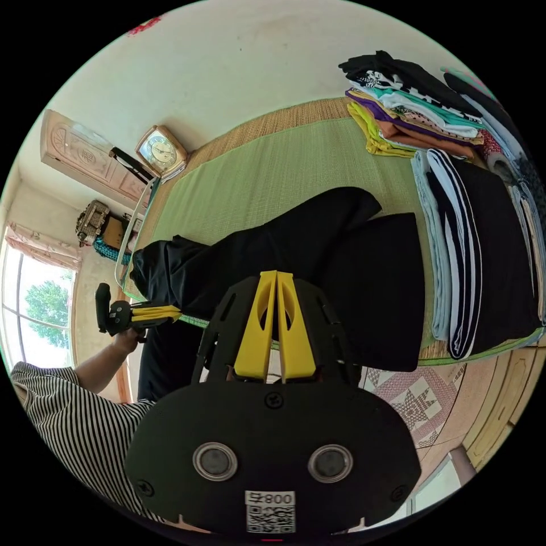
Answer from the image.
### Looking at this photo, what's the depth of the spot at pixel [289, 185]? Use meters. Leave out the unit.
0.398

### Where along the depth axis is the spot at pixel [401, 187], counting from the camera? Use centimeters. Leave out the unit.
27.3

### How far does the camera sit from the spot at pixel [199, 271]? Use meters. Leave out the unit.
0.414

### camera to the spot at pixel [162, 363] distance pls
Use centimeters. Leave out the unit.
38.0

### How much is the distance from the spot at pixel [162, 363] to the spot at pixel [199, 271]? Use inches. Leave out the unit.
12.4

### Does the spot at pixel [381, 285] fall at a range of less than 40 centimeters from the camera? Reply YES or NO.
YES

